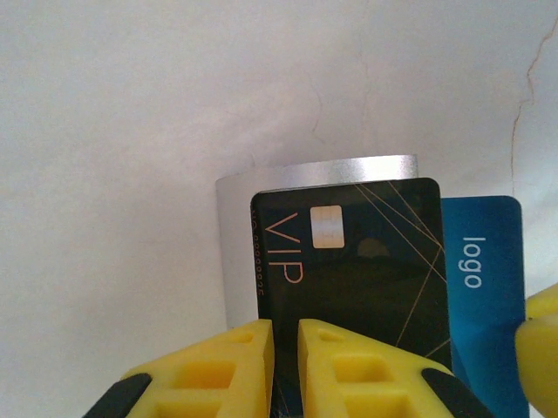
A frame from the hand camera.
**How far does the camera sit from the VIP card at 367,288?**
9 cm

**am i right that pixel 527,212 is further from camera than pixel 205,261
Answer yes or no.**
yes

**Work out how far pixel 374,334 is from the camera's viewpoint.**
9 cm

**At what distance from the camera does pixel 509,104 appear?**
16 cm

**Pixel 535,151 is how far from the camera?**
16 cm

